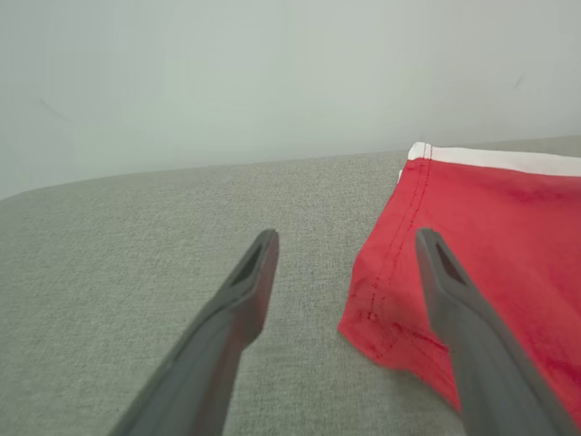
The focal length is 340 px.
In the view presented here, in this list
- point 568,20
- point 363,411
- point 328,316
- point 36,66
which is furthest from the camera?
point 36,66

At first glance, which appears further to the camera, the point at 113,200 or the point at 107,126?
the point at 107,126

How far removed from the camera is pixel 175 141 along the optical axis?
506 mm

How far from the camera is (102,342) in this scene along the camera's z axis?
0.172 metres

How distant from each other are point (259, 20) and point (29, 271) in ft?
1.101

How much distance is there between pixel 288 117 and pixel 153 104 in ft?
0.579

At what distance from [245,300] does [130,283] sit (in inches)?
5.57

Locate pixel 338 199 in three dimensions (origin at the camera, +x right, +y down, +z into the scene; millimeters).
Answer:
(34, -13, 237)

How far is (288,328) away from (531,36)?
44.9cm

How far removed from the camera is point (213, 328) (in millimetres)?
77

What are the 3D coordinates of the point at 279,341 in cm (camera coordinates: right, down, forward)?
(-0.5, 5.6, 15.4)

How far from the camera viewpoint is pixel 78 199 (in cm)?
30.0

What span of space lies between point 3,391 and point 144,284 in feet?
0.241

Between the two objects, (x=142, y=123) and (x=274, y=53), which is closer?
(x=274, y=53)

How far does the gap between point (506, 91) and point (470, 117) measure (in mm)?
55

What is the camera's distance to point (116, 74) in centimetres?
45.5

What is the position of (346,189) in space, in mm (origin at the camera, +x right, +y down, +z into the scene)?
(41, -21, 246)

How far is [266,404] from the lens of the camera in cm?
13.5

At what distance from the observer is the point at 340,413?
0.414 feet

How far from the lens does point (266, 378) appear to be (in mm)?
143

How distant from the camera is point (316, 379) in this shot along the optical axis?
0.138 meters

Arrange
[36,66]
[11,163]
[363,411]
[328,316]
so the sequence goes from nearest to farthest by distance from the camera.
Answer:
[363,411]
[328,316]
[36,66]
[11,163]

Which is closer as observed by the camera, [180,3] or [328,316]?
[328,316]
